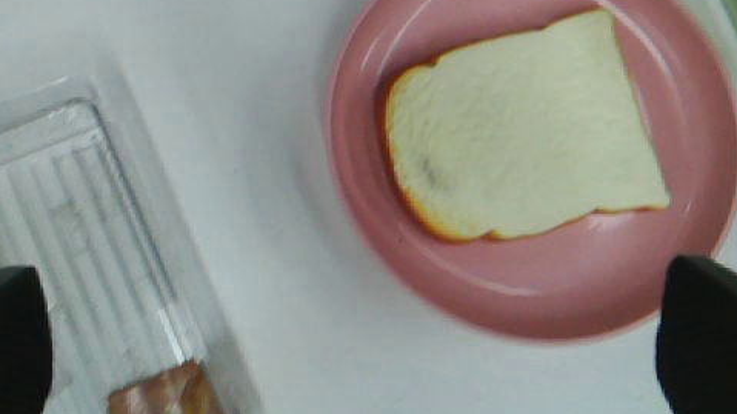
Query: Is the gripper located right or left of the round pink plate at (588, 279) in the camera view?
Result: Left
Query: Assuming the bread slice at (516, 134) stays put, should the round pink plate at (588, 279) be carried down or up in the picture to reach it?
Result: Up
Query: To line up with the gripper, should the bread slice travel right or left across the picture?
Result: Left
